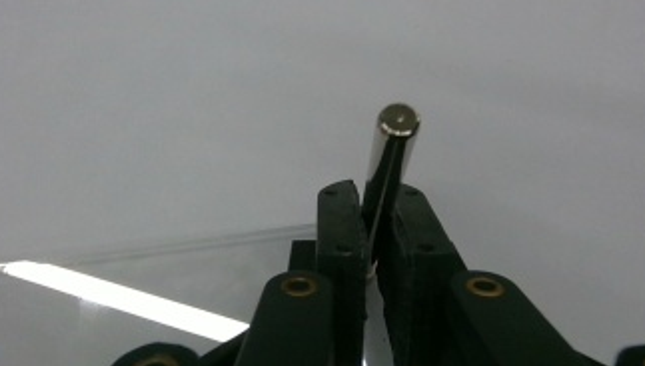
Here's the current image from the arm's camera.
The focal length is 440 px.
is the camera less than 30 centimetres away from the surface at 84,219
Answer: Yes.
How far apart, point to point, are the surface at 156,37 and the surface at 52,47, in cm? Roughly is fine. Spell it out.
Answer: Four centimetres.
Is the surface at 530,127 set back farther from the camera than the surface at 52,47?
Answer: No.
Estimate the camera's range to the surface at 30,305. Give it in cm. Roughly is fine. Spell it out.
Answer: Twelve centimetres.
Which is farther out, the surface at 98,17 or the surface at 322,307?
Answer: The surface at 98,17.
